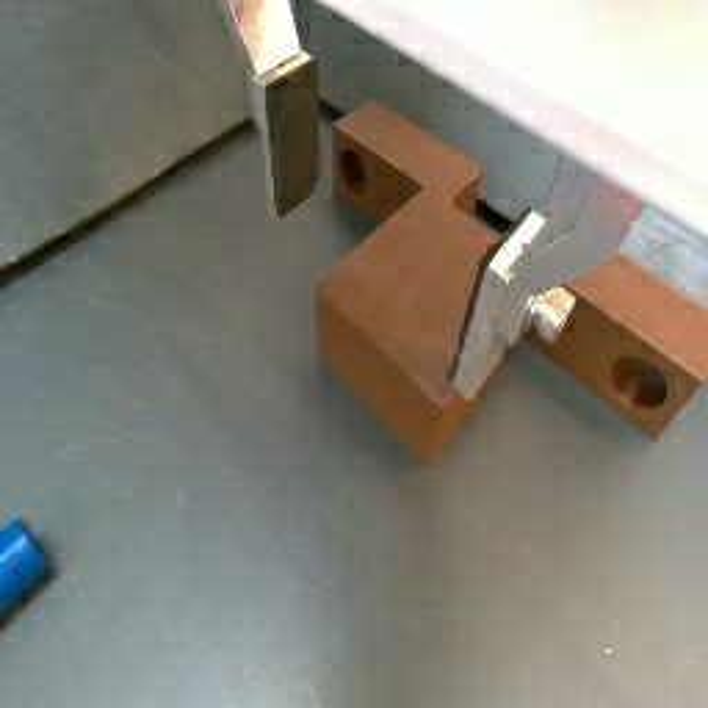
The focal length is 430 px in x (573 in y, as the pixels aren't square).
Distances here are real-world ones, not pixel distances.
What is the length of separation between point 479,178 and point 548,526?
12.3 centimetres

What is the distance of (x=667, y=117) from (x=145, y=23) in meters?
0.257

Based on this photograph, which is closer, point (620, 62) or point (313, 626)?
point (620, 62)

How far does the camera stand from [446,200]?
0.193 meters

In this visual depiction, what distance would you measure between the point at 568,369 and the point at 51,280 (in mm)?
240

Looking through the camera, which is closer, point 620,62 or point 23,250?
point 620,62

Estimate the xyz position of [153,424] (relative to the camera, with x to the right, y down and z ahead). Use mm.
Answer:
(-75, 20, 168)

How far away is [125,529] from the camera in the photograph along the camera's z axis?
0.147 m

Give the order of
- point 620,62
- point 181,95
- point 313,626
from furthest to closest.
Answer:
1. point 181,95
2. point 313,626
3. point 620,62

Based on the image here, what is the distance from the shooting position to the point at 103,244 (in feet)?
0.720

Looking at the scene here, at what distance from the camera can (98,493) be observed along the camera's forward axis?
154 mm

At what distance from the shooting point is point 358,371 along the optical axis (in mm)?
169

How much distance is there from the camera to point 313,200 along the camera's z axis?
0.792 feet

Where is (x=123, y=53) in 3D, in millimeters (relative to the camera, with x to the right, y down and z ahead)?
(-118, -120, 227)

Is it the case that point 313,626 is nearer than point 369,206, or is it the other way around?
point 313,626

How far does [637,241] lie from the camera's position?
0.650 ft

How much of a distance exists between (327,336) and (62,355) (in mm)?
115

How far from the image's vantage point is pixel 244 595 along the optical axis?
0.138 meters

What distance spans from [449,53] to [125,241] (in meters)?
0.196

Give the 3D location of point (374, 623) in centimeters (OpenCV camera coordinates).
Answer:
(0.9, 6.3, 13.5)

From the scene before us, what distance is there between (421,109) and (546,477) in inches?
6.70

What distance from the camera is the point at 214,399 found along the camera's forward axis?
175 mm

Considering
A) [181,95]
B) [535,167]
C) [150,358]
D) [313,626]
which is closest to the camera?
[313,626]
